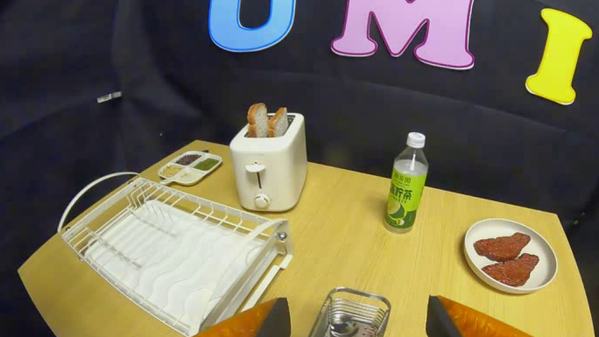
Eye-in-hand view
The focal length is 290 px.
**please estimate depth for the wooden table @ column 355, row 233
Use a full sentence.**
Seen from the camera, the wooden table @ column 355, row 233 lies at a depth of 504 millimeters.

**For my depth test, please say which of the spot at column 144, row 218 and the spot at column 176, row 291 is the farther object. Use a full sentence.**
Measured from the camera, the farther of the spot at column 144, row 218 and the spot at column 176, row 291 is the spot at column 144, row 218.

**I'm trying to tell which is farther from the camera, the spot at column 577, row 294 or the spot at column 453, row 202. Use a full sentence.**
In this photo, of the spot at column 577, row 294 and the spot at column 453, row 202, the more distant one is the spot at column 453, row 202.

**Distance of the wooden table @ column 355, row 233 relative to the spot at column 179, row 33? Use a full sentence.**
The Euclidean distance from the spot at column 179, row 33 to the wooden table @ column 355, row 233 measures 879 millimeters.

**Tell me how far into the scene the spot at column 429, row 36 sits, measured from the camera. Use a full sentence.**
The distance from the camera to the spot at column 429, row 36 is 558 millimeters.

**What distance separates the spot at column 164, row 43 from the camera? Use a full sentence.**
Looking through the camera, the spot at column 164, row 43 is about 828 millimeters away.

**What depth does the camera see the spot at column 179, row 33 at? Use a full sentence.**
The distance between the lens and the spot at column 179, row 33 is 790 millimeters.

